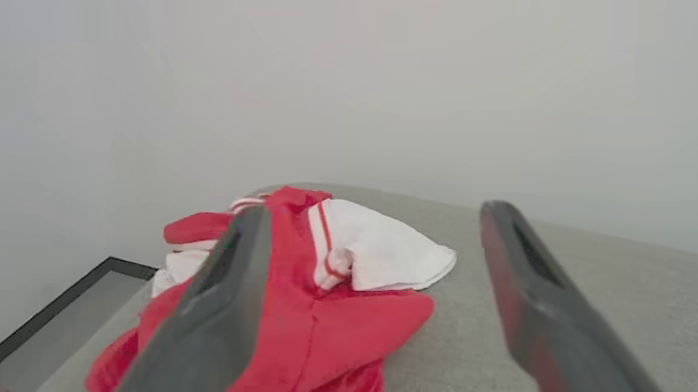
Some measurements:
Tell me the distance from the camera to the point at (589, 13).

21.5 inches.

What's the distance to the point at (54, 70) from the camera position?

The point at (54, 70) sits about 28.0 inches away.

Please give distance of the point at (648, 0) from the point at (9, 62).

My estimate is 29.7 inches.

